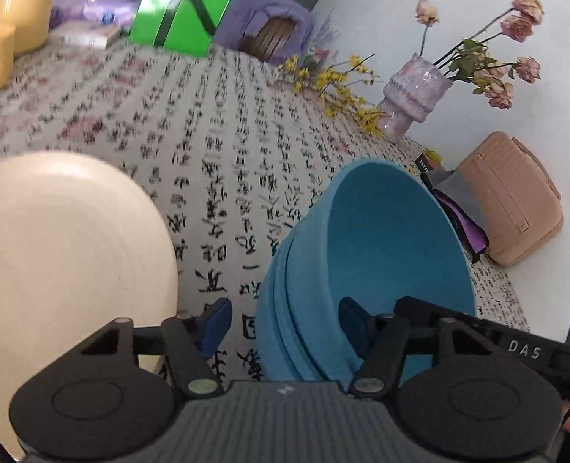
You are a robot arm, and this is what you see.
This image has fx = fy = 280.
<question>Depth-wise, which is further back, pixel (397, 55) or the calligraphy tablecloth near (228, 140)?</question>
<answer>Pixel (397, 55).</answer>
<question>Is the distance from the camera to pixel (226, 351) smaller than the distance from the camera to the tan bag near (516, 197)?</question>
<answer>Yep.</answer>
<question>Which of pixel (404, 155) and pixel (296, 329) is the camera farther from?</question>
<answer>Pixel (404, 155).</answer>
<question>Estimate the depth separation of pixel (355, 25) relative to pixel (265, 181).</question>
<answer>51.1 in.</answer>
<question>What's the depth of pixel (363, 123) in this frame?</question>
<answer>25.0 in.</answer>
